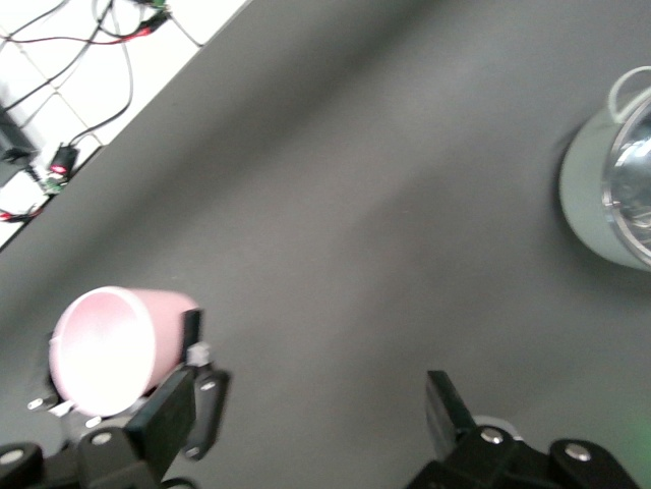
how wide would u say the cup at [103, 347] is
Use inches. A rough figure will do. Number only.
4
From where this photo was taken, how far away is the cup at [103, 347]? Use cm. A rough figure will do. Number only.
29
